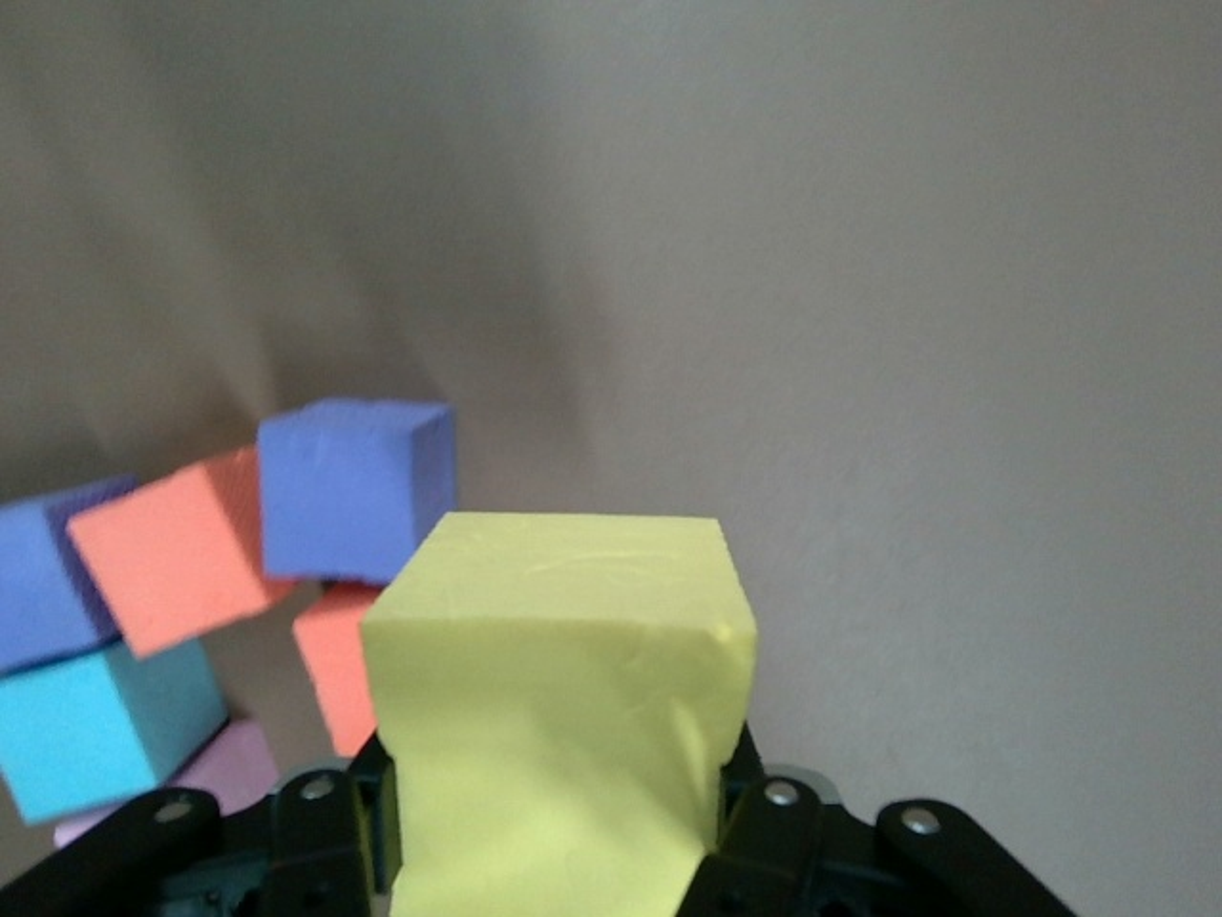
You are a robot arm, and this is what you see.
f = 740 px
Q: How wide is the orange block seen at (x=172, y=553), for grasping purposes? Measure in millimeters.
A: around 65 mm
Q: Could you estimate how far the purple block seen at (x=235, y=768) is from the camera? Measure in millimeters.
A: around 335 mm
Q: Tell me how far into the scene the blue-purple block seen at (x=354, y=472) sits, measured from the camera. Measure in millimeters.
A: around 270 mm
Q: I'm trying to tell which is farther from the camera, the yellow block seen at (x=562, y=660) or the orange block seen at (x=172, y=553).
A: the orange block
